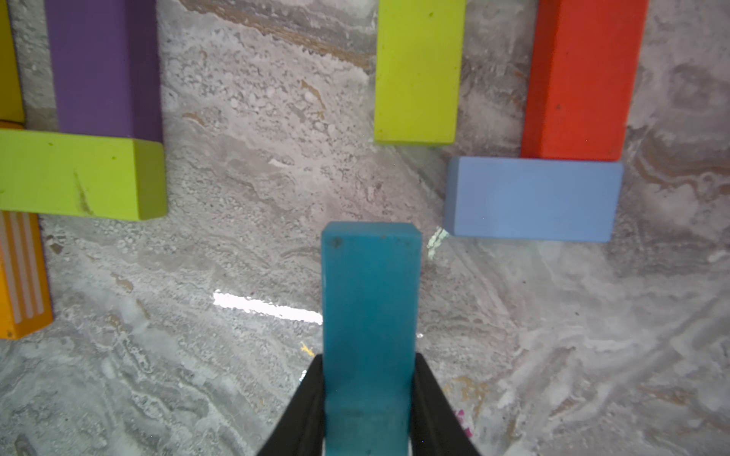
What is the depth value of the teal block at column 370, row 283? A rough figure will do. around 8 centimetres
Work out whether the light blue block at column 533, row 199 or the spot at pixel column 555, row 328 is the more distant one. the spot at pixel column 555, row 328
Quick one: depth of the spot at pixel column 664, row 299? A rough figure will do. around 12 centimetres
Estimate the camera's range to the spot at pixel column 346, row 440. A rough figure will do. around 8 centimetres
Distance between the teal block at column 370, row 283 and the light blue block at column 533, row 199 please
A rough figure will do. around 7 centimetres
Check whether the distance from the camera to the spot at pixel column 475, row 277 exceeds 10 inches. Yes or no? no
